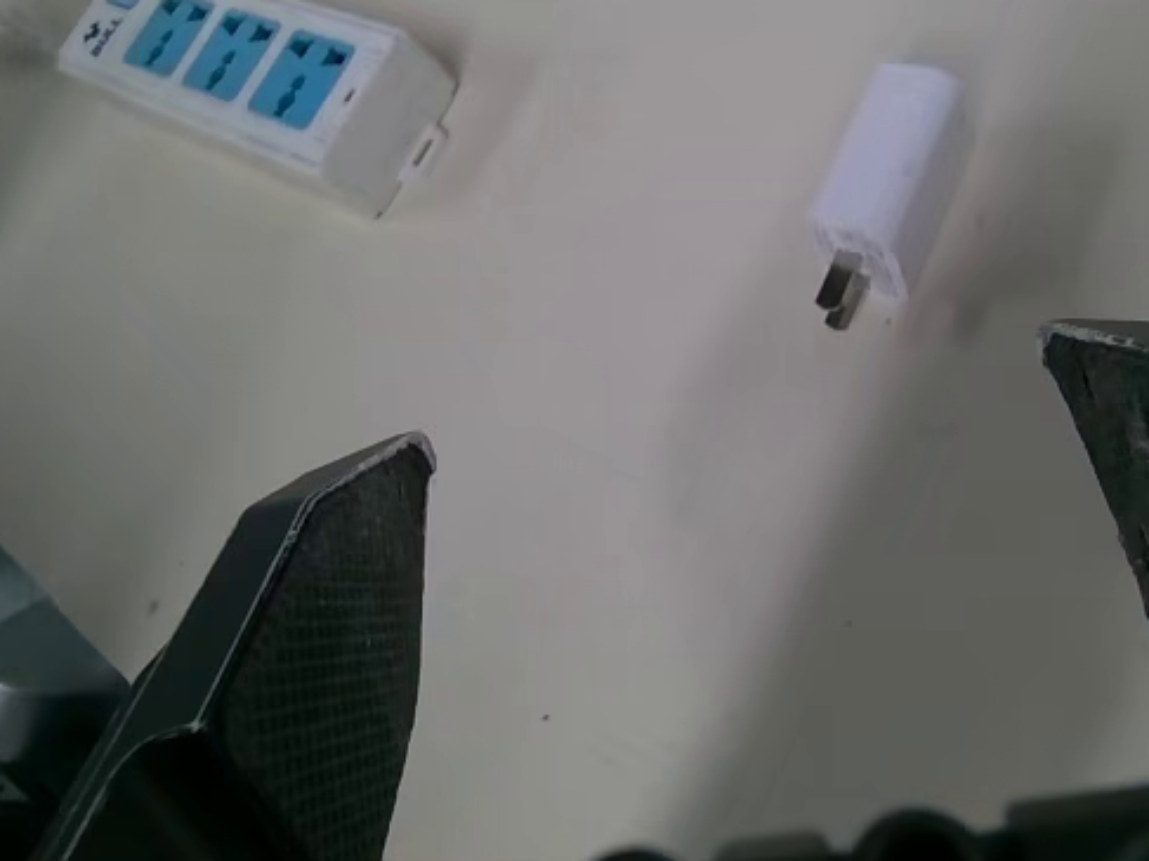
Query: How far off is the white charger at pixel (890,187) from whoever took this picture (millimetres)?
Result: 208 millimetres
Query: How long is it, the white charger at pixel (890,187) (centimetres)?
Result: 6.5 centimetres
